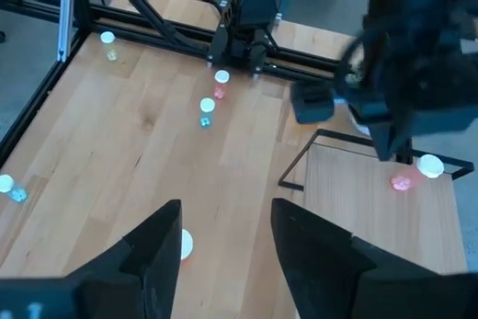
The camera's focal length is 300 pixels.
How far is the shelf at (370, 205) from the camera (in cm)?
36.6
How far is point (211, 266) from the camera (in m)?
0.478
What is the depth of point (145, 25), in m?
0.698
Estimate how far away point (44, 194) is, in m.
0.518
